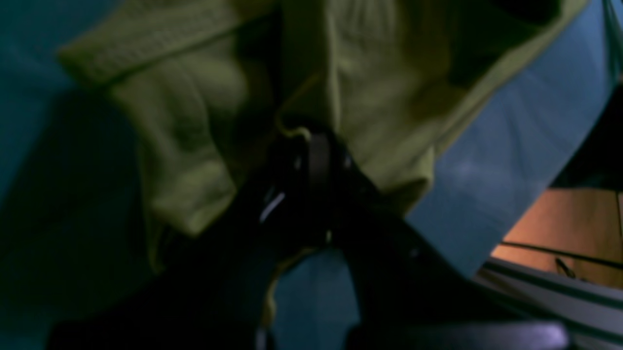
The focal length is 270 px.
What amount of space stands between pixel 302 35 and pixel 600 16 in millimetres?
338

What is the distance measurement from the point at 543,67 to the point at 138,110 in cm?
29.0

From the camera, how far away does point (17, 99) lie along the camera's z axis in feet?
0.304

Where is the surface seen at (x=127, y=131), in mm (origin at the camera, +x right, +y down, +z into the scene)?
(-74, -18, 103)

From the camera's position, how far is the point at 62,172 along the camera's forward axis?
9.8 centimetres

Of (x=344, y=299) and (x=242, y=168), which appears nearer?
(x=242, y=168)

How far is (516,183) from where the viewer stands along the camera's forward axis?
20.6cm

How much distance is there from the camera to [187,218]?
0.338 ft

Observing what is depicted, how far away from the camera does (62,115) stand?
98 millimetres

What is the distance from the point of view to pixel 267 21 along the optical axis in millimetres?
119

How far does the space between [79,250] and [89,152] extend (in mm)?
38

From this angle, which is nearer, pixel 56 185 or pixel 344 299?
pixel 56 185

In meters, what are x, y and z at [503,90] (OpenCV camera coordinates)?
(0.140, -0.066, 0.197)

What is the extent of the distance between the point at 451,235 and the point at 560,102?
0.169 metres

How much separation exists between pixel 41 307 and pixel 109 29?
0.350 feet

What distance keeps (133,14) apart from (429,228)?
0.189 m

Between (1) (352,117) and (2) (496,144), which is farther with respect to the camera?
(2) (496,144)

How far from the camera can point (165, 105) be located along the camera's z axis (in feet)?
0.331

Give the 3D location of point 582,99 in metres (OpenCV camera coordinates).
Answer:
(0.250, -0.074, 0.244)

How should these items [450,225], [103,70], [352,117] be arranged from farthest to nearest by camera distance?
1. [450,225]
2. [352,117]
3. [103,70]

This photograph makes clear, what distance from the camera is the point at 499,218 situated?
0.199m

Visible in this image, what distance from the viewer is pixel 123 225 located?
10.6cm

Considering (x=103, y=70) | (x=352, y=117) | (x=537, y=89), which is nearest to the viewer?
(x=103, y=70)
